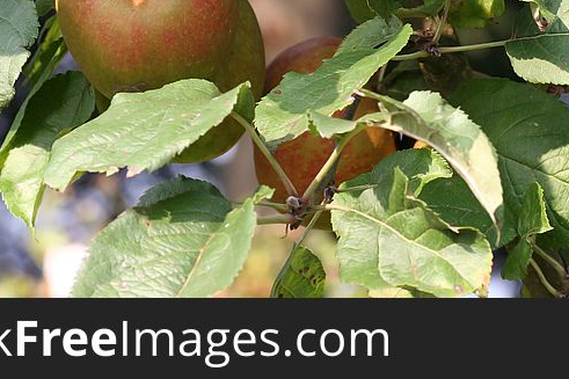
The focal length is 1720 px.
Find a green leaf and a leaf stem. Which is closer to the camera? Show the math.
Green leaf: at (143, 129), depth ≈ 56.4 cm
Leaf stem: at (450, 50), depth ≈ 65.1 cm
Compare the depths: 56.4 < 65.1
Closer: green leaf
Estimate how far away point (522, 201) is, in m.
0.629
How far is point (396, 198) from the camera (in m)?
0.582
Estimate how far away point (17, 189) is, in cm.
64.3
